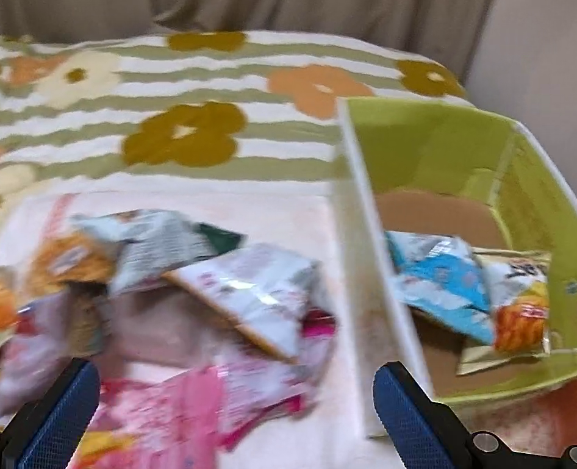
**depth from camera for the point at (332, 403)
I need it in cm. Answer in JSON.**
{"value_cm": 30.2}

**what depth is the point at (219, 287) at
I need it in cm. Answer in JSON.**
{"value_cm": 28.4}

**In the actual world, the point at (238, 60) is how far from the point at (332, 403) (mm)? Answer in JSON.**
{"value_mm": 1025}

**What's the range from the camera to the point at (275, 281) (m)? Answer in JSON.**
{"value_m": 0.290}

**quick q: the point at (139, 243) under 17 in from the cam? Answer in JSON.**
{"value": true}

